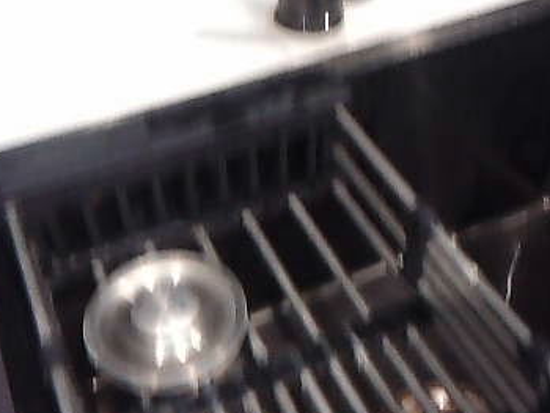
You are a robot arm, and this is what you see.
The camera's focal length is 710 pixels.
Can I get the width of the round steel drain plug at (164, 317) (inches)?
3.4 in
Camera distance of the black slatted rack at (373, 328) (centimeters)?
38.9 cm
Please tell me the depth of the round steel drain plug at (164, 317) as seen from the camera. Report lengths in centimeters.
37.5 cm
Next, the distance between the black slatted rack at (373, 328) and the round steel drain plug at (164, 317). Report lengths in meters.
0.113 m
